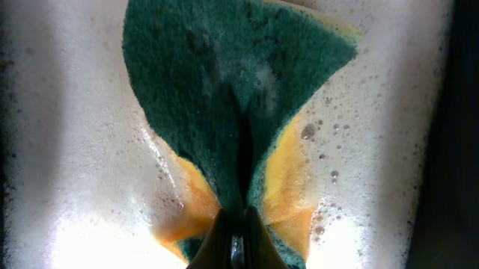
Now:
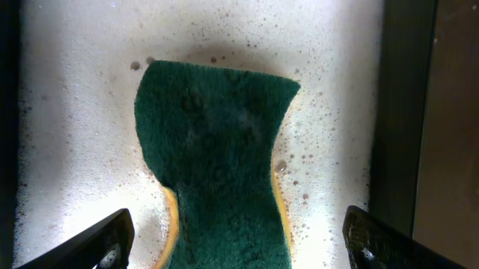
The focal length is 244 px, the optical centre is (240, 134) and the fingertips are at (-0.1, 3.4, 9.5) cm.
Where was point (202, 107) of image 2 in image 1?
[212, 49]
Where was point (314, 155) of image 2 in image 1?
[351, 125]
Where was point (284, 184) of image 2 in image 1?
[308, 154]
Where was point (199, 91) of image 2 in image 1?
[209, 28]
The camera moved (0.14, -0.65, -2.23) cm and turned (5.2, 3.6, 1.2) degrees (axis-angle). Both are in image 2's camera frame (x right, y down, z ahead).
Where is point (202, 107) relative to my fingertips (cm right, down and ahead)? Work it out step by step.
In image 1: (212, 49)
Lens distortion: small
With the camera's turn undone = (212, 49) rotated by (-5.2, -3.6, -1.2) degrees = (196, 73)
Disparity in y = 73 - 107 = -34 px
Pixels from centre = 73 - 134 = -61 px
Depth = (focal length * move down - pixels from centre * move ahead) / disparity = (244 * (-0.65) - (-61) * (-2.23)) / (-34) = (-158.6 - 136.03) / (-34) = -294.63 / (-34) = 8.7 cm
Right of the camera = (x - centre x) * depth / focal length = (202 - 240) * 8.7 / 244 = -1.4 cm
Down from the camera = (y - centre y) * depth / focal length = (107 - 134) * 8.7 / 244 = -1.0 cm
Offset = (right, down, depth) - fingertips = (-1.4, -1.0, 8.7) - (-0.1, 3.4, 9.5) = (-1.3, -4.4, -0.8) cm
Between the fingers? no
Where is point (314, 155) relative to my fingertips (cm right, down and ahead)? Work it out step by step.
In image 1: (351, 125)
Lens distortion: small
With the camera's turn undone = (351, 125) rotated by (-5.2, -3.6, -1.2) degrees = (333, 145)
Disparity in x = 333 - 314 = 19 px
Pixels from centre = 333 - 240 = 93 px
Depth = (focal length * move right - pixels from centre * move ahead) / disparity = (244 * 0.14 - 93 * (-2.23)) / 19 = (34.16 - (-207.39)) / 19 = 241.55 / 19 = 12.7 cm
Right of the camera = (x - centre x) * depth / focal length = (314 - 240) * 12.7 / 244 = 3.9 cm
Down from the camera = (y - centre y) * depth / focal length = (155 - 134) * 12.7 / 244 = 1.1 cm
Offset = (right, down, depth) - fingertips = (3.9, 1.1, 12.7) - (-0.1, 3.4, 9.5) = (4.0, -2.3, 3.2) cm
Between the fingers? no
